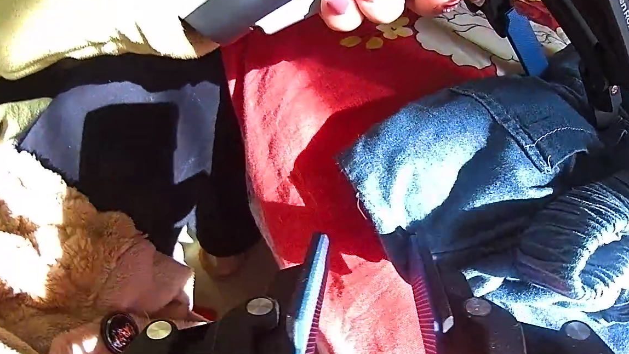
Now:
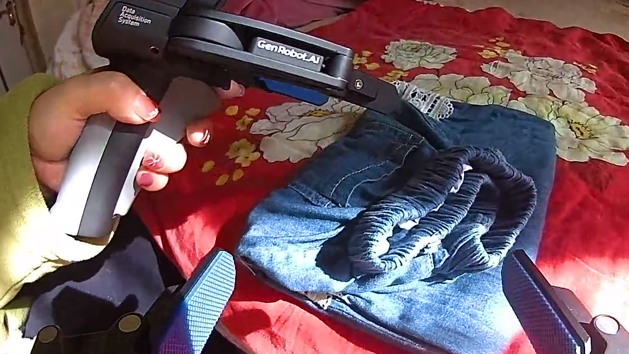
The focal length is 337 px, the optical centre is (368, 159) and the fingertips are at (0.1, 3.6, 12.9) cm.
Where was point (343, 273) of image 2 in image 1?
[500, 271]
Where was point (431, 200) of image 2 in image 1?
out of view
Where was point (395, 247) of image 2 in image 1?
[594, 266]
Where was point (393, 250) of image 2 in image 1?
[592, 269]
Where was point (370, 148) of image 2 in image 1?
[574, 98]
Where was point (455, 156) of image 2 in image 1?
out of view
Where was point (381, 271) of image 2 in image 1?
[569, 296]
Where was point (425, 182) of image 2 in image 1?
out of view
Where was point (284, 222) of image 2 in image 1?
[439, 142]
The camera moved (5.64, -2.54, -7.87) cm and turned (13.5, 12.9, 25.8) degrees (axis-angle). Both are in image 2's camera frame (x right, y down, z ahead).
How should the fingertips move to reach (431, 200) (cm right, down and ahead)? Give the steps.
Match in image 1: out of view, so can't triangulate
Depth ~ 18.5 cm
Right of the camera = (x - centre x) * depth / focal length = (431 - 368) * 18.5 / 337 = 3.5 cm
Down from the camera = (y - centre y) * depth / focal length = (200 - 159) * 18.5 / 337 = 2.3 cm
From the fingertips = (right, down, depth) - fingertips = (3.5, 2.3, 18.5) - (0.1, 3.6, 12.9) = (3.4, -1.3, 5.6) cm
If I closed now, would that point be between the fingertips? no
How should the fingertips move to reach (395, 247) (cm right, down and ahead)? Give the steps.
Match in image 1: (594, 266)
Lens distortion: too large to triangulate
Depth ~ 17.1 cm
Right of the camera = (x - centre x) * depth / focal length = (395 - 368) * 17.1 / 337 = 1.4 cm
Down from the camera = (y - centre y) * depth / focal length = (247 - 159) * 17.1 / 337 = 4.5 cm
From the fingertips = (right, down, depth) - fingertips = (1.4, 4.5, 17.1) - (0.1, 3.6, 12.9) = (1.3, 0.9, 4.2) cm
If I closed now, would that point be between the fingertips? no
